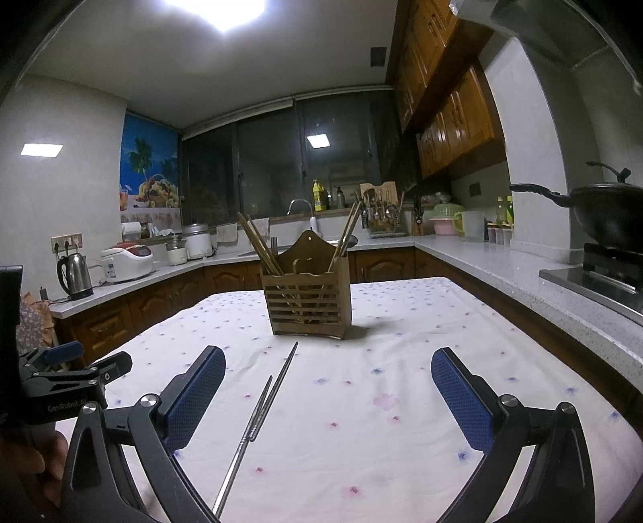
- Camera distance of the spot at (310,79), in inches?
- approximately 65.5 in
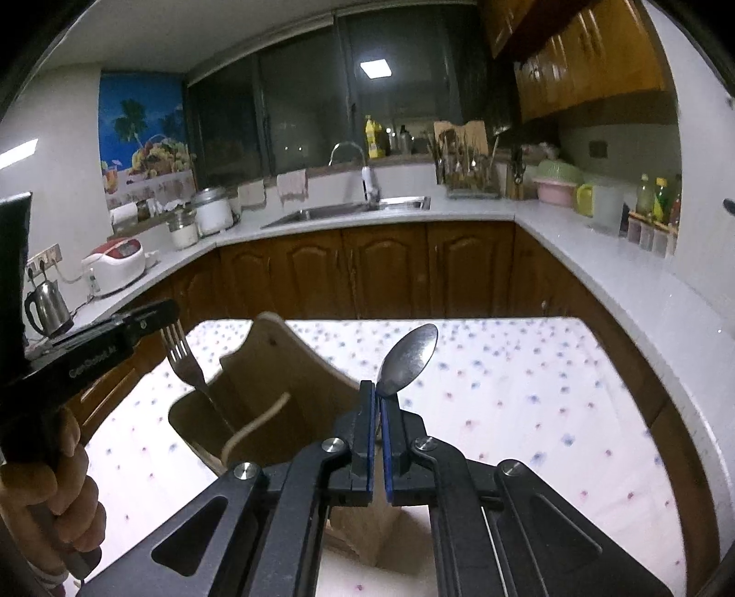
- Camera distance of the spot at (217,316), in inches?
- approximately 51.9 in
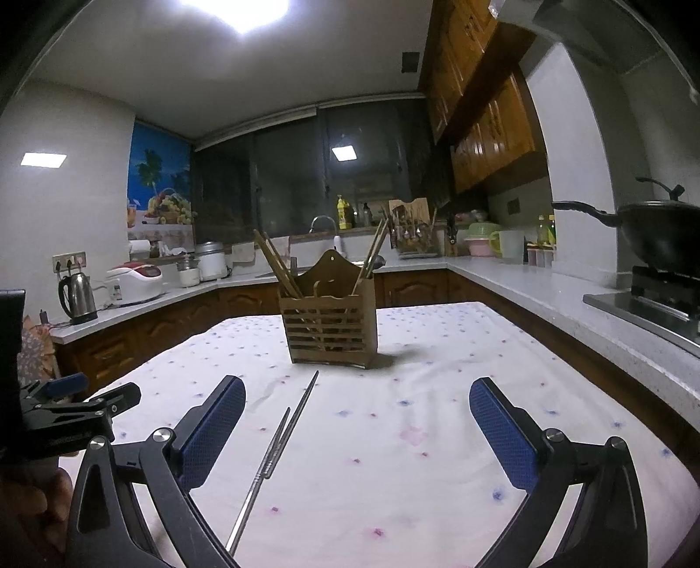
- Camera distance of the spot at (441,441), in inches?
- approximately 8.8 in
